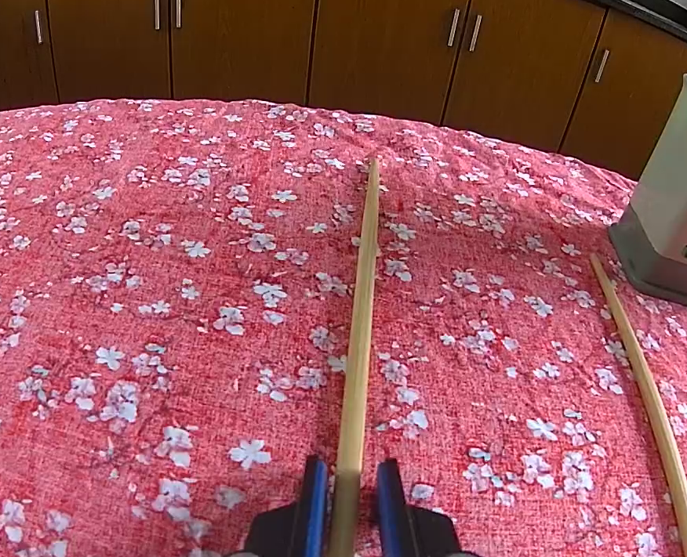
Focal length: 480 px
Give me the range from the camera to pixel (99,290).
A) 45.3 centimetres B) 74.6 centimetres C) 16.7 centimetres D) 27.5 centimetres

C) 16.7 centimetres

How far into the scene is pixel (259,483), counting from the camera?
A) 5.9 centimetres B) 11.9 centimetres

B) 11.9 centimetres

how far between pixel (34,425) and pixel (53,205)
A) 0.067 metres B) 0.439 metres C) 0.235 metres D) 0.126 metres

D) 0.126 metres

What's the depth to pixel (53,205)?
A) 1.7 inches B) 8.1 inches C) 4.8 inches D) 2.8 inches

B) 8.1 inches

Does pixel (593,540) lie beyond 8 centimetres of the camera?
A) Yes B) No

A) Yes

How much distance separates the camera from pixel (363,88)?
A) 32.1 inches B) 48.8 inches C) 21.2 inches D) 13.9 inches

B) 48.8 inches

